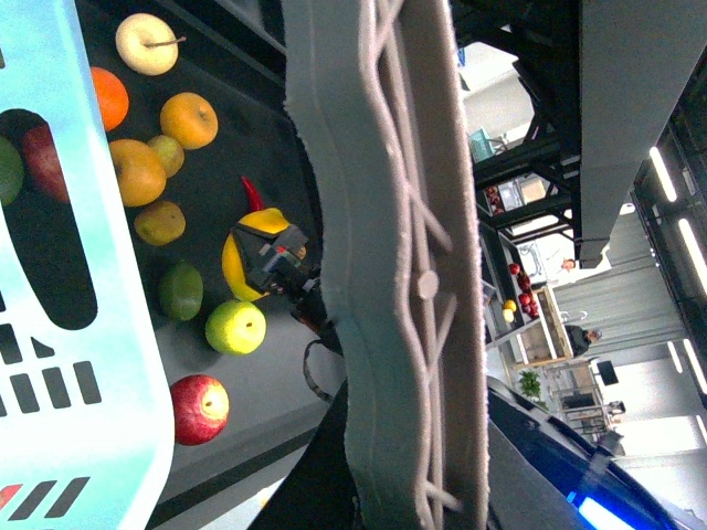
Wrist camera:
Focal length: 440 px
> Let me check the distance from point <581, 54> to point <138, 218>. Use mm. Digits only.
524
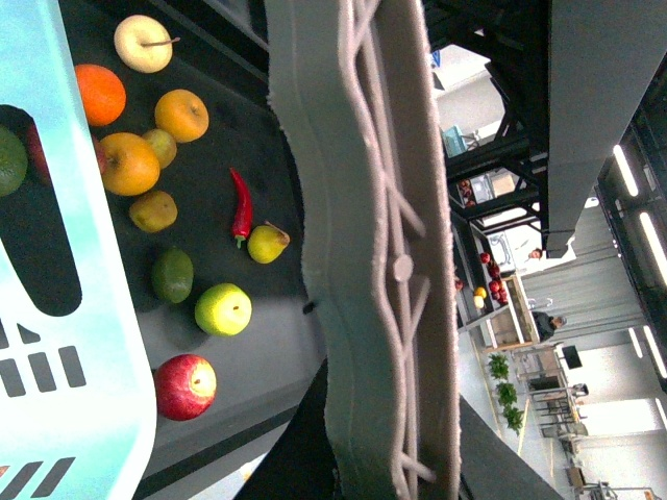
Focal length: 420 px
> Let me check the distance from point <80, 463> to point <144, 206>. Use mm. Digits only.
414
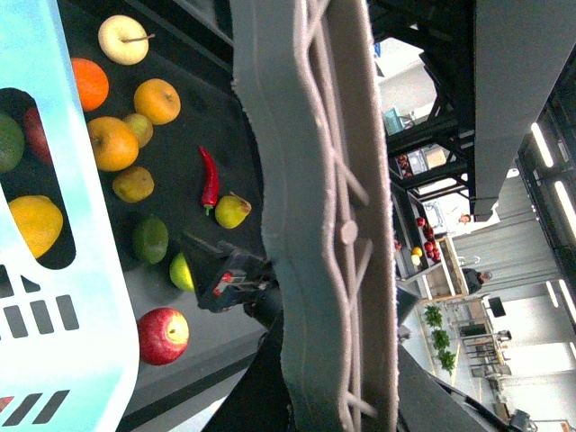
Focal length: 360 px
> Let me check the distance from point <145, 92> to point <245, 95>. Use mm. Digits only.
655
